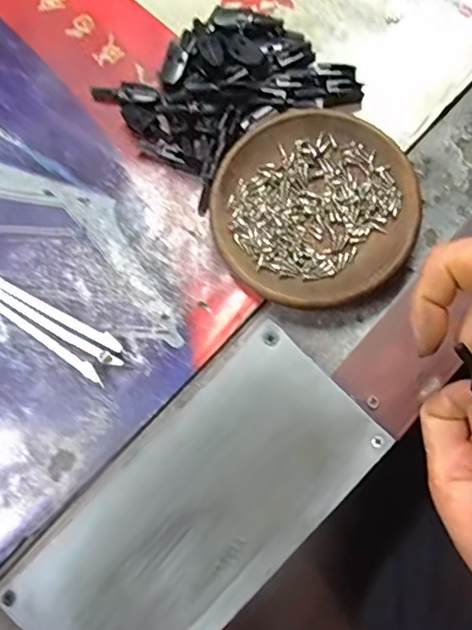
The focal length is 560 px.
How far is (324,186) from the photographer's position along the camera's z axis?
324mm

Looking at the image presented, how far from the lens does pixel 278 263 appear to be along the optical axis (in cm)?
31.3

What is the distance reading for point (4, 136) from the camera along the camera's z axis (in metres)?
0.354

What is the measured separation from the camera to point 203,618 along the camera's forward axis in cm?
27.8

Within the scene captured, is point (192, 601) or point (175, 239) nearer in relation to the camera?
point (192, 601)

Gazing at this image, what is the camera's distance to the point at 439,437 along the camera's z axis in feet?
0.874

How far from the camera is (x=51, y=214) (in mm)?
344

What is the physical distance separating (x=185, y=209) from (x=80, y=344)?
0.326 ft

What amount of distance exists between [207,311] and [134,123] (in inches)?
4.88

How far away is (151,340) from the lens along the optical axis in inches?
12.61

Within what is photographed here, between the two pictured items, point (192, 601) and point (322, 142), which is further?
point (322, 142)

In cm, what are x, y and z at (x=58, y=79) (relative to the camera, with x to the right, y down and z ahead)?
(-10.8, -14.4, 36.0)

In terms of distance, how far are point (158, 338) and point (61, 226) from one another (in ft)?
0.297

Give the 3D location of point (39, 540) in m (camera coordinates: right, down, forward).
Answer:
(-0.103, 0.120, 0.300)

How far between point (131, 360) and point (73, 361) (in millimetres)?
32

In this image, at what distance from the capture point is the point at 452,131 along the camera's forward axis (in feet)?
1.083

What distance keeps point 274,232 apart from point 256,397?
9.3cm

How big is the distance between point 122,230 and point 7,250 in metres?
0.070

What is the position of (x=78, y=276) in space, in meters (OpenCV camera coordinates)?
(-0.091, -0.022, 0.335)

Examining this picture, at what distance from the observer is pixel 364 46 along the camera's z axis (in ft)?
1.139

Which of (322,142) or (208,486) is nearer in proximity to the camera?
(208,486)
